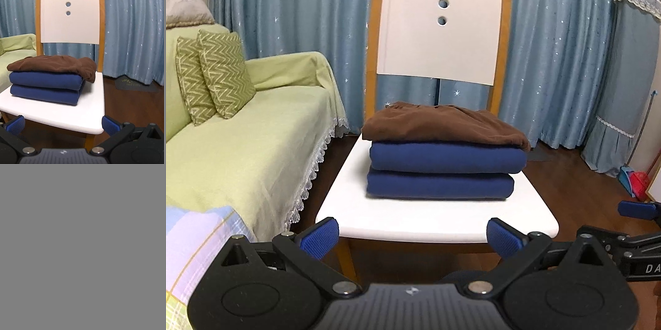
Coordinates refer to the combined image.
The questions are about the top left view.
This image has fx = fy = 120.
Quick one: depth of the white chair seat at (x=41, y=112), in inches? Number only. 11.6
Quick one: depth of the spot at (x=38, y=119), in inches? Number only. 11.0
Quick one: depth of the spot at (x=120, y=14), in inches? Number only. 40.3
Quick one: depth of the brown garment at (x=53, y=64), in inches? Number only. 11.9
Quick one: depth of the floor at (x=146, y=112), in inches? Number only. 34.8
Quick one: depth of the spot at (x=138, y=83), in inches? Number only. 51.7
